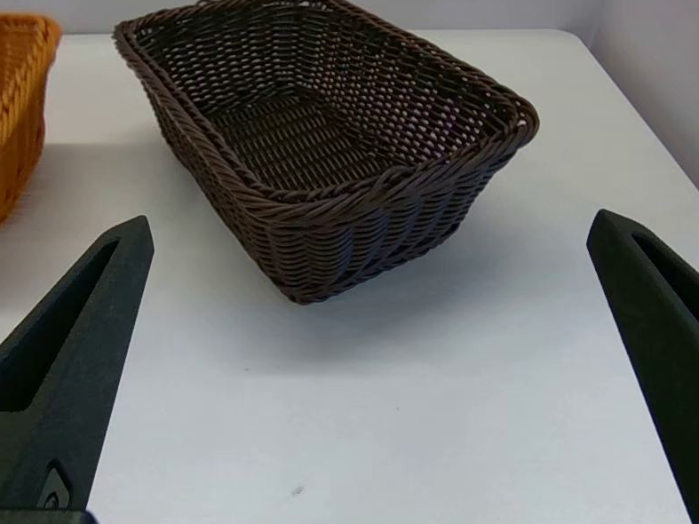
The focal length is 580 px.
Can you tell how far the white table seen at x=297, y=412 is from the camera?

0.304 metres.

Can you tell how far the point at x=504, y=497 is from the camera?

0.273 metres.

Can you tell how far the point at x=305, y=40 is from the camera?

0.518 metres.

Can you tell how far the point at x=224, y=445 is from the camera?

0.288 metres.

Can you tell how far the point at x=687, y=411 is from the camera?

0.093 metres.

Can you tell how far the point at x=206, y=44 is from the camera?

0.488 metres.

